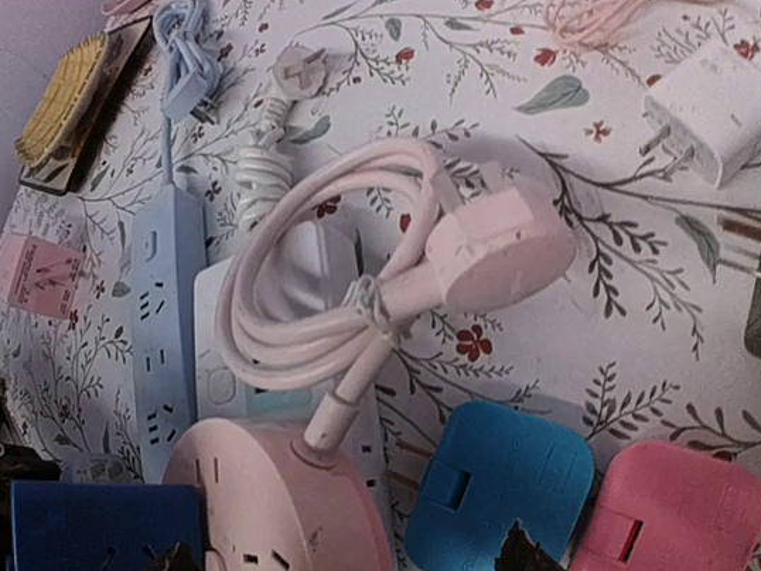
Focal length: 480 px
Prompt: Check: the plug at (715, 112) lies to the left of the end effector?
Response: No.

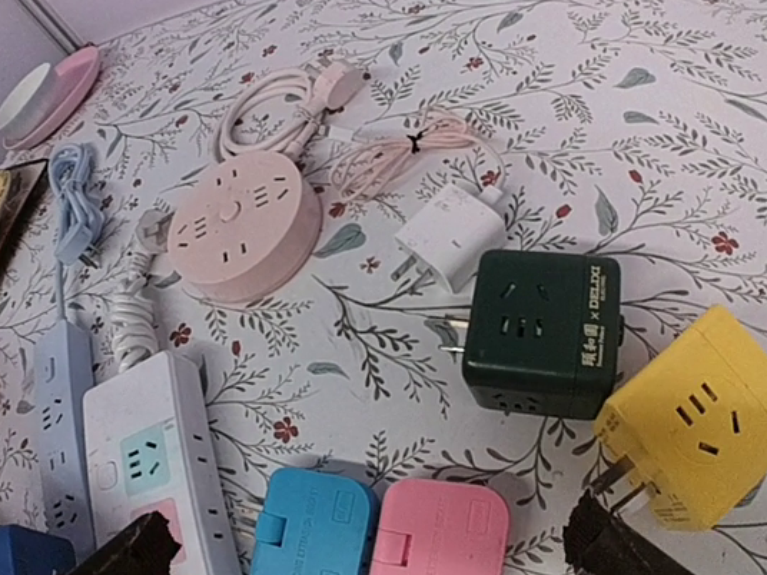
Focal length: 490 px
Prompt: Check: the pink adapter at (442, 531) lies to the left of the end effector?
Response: No.

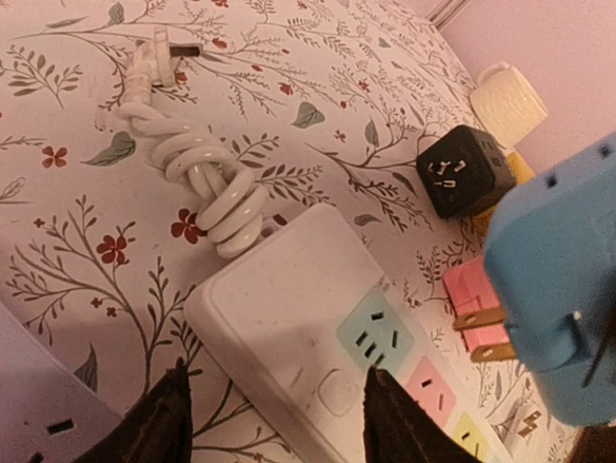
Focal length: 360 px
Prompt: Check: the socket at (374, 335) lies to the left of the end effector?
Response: No.

